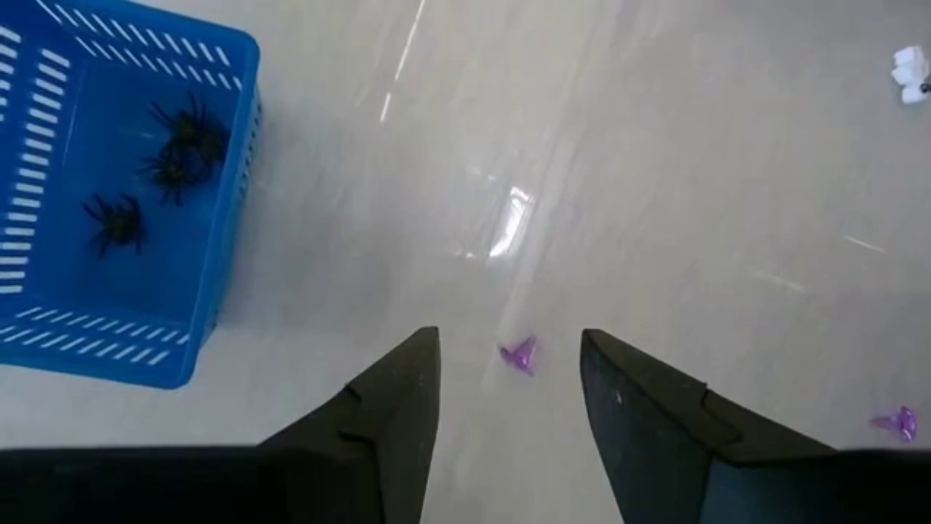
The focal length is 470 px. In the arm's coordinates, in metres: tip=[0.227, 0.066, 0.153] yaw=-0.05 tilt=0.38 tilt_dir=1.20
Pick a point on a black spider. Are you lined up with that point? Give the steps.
Black spider: pixel (169, 166)
Where the gripper would land: (453, 302)
Offset right in the picture ≈ -0.148 m
Offset up in the picture ≈ 0.071 m
Picture right, in the arm's axes = (cos(yaw), sin(yaw)) = (cos(-0.05), sin(-0.05)) = (0.999, -0.050)
Picture up, in the arm's axes = (-sin(yaw), cos(yaw)) = (0.050, 0.999)
Move = offset right × picture right + offset up × picture up = -0.148 × (0.999, -0.050) + 0.071 × (0.050, 0.999) = (-0.144, 0.078) m
Goal = tip + move = (0.227, 0.066) + (-0.144, 0.078) = (0.083, 0.144) m
Length of the move = √((-0.144)² + 0.078²) = 0.164 m
Lined up (within 0.02 m)? 0.164 ≥ 0.02, so no
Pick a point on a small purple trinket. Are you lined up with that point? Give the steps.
Small purple trinket: pixel (899, 422)
Where the gripper would land: (453, 302)
Offset right in the picture ≈ 0.303 m
Offset up in the picture ≈ -0.085 m
Picture right, in the arm's axes = (cos(yaw), sin(yaw)) = (cos(-0.05), sin(-0.05)) = (0.999, -0.050)
Picture up, in the arm's axes = (-sin(yaw), cos(yaw)) = (0.050, 0.999)
Move = offset right × picture right + offset up × picture up = 0.303 × (0.999, -0.050) + (-0.085) × (0.050, 0.999) = (0.298, -0.100) m
Goal = tip + move = (0.227, 0.066) + (0.298, -0.100) = (0.525, -0.034) m
Length of the move = √(0.298² + (-0.100)²) = 0.314 m
Lined up (within 0.02 m)? 0.314 ≥ 0.02, so no
